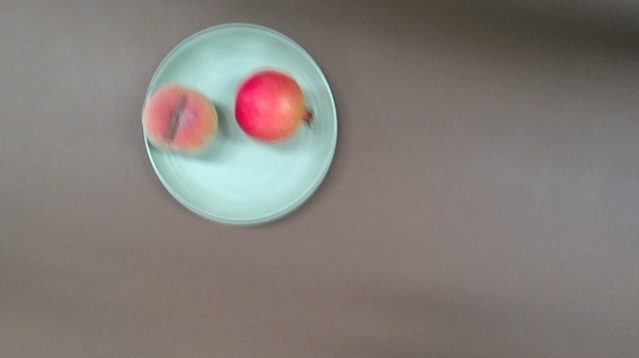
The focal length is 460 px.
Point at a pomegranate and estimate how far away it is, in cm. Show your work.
Position in the image: (271, 111)
Edge pixels: (253, 73), (286, 139)
Span in the image = sqrt((286 - 253)^2 + (139 - 73)^2) = 74 px
Actual span ≈ 7.6 cm
Distance = focal length * actual span / span in the image = 460 * 7.6 / 74 = 47.2 cm
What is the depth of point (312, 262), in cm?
57.5
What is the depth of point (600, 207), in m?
0.562
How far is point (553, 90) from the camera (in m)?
0.546
